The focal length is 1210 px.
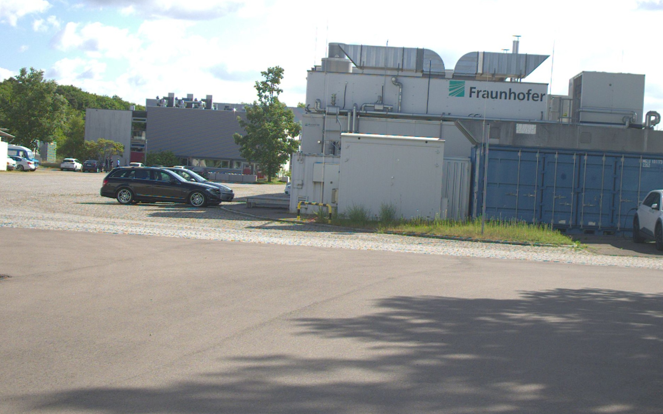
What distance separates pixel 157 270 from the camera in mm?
15897

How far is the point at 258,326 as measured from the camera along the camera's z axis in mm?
11045

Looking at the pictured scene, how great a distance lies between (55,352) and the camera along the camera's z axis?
9.00m

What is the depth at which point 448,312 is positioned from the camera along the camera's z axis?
12806 millimetres

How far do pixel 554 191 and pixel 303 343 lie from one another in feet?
90.2

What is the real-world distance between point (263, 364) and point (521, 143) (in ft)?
93.3

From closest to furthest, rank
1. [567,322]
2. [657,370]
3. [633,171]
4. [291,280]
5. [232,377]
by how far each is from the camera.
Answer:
[232,377] < [657,370] < [567,322] < [291,280] < [633,171]

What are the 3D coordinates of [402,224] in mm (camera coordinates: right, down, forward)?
(1990, 484, 34121)

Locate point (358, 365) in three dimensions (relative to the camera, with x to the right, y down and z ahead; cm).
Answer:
(21, 121, 938)

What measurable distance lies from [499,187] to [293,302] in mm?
24605

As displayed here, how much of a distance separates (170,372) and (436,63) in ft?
117

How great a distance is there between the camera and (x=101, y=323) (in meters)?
10.7

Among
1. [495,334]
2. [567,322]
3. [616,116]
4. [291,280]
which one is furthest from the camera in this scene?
[616,116]

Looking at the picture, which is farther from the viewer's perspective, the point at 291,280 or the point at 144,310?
the point at 291,280

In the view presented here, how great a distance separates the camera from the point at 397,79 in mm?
43236

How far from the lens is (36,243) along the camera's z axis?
66.5 feet

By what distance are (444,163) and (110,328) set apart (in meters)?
26.4

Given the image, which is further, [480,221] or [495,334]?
[480,221]

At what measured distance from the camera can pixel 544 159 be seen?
36711 millimetres

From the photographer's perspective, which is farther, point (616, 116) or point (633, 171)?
point (616, 116)

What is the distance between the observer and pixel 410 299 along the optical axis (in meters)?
13.8

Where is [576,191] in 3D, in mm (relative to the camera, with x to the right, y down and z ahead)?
(7411, -483, 36691)

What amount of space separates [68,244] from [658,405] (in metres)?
13.5
